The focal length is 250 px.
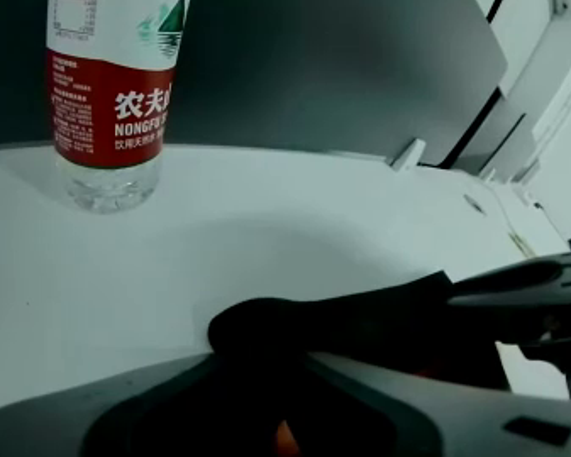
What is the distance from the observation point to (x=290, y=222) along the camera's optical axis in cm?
19.8

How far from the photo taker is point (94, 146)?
9.4 centimetres

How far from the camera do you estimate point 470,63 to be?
286mm

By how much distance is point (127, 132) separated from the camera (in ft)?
0.325

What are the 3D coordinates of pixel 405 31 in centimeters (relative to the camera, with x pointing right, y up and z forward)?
(12.4, 19.2, 20.5)

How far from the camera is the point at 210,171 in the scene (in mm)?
197

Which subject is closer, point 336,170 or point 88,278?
point 88,278

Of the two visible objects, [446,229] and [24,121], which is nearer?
[24,121]

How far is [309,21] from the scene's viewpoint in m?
0.163

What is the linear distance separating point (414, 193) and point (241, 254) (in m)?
0.304

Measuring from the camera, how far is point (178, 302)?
120mm

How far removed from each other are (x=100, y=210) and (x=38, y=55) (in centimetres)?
10.3

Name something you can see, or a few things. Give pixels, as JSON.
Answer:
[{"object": "clear water bottle", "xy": [121, 11]}]

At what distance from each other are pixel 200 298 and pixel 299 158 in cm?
19.5

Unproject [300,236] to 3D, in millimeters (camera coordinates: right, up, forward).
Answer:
(12, -6, 192)

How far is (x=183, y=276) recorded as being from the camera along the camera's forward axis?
0.426ft

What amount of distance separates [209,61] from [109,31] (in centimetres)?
10.4

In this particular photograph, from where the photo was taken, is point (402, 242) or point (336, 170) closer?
point (402, 242)
